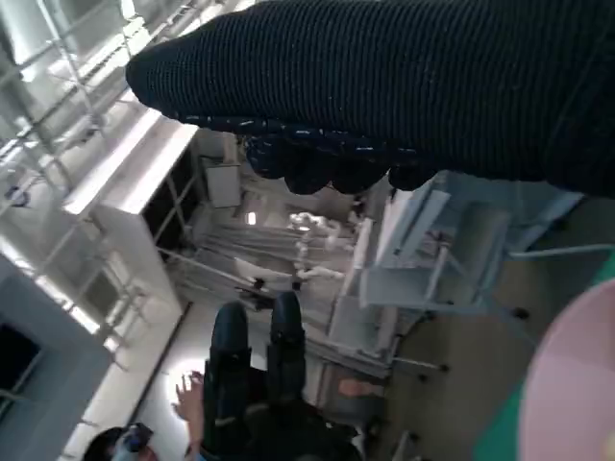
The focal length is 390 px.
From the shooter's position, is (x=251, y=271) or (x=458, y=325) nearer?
(x=458, y=325)

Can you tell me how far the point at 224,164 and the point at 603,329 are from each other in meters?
4.83

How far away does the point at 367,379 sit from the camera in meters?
4.41

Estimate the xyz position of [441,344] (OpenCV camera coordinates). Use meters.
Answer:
(1.057, 0.902, 3.017)

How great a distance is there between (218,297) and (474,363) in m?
3.09

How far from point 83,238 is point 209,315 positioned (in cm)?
193.6

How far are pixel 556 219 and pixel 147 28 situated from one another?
11.857ft

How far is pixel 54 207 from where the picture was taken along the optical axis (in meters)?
2.85

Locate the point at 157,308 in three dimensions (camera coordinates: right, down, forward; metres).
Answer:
(-1.811, 0.966, 4.674)

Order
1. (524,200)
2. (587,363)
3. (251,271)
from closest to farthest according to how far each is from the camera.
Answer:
(587,363), (524,200), (251,271)

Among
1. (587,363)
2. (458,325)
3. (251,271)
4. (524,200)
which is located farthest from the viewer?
(251,271)

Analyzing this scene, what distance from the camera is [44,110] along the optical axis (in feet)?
9.02

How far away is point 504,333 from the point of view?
2.13m

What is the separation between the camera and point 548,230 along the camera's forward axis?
6.196 feet

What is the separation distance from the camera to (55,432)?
9.940ft

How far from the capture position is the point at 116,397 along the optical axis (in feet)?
13.48

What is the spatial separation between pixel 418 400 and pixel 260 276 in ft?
5.99

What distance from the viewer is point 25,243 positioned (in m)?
2.68

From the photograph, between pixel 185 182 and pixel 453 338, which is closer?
pixel 453 338

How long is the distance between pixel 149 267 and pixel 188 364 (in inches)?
50.95

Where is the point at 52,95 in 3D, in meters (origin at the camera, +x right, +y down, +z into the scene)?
(-1.883, -0.991, 2.850)

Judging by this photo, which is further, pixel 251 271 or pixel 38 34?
pixel 251 271

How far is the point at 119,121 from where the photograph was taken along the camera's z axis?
3299mm
